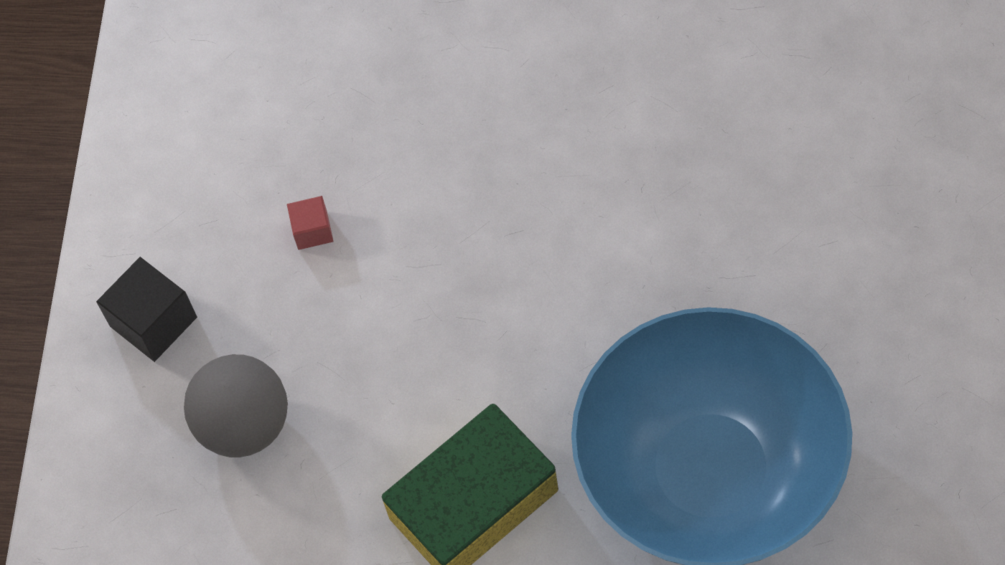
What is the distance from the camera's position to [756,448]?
4.828ft

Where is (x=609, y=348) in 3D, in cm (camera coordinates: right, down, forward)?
(6.8, 4.2, 145.1)

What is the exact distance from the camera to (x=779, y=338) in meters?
1.454

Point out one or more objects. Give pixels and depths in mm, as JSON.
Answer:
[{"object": "bowl", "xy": [711, 437], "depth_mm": 1477}, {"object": "block", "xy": [309, 222], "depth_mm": 1544}]

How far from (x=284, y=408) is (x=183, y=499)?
0.304ft

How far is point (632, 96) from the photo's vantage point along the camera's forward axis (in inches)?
62.85

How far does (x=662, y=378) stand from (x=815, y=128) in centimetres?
22.2

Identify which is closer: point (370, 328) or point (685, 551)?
point (685, 551)

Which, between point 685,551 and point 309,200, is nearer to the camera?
point 685,551

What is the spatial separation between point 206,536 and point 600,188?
356 millimetres

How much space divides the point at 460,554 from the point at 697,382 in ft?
0.639

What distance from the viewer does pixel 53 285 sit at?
242.2 centimetres

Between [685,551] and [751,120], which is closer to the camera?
[685,551]

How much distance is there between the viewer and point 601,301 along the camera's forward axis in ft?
5.018

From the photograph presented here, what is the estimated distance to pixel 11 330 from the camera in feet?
7.882

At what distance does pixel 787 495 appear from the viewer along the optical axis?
1449 mm

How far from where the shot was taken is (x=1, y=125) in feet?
8.244

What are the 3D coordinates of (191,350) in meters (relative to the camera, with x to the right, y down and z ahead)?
(-0.209, 0.046, 1.537)
